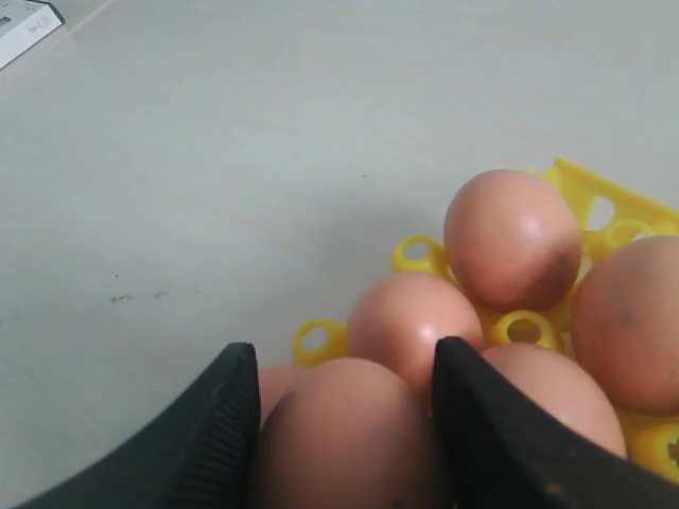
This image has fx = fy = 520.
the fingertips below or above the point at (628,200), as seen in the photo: below
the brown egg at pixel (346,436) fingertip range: 2.9 cm
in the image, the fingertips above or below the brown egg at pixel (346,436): above
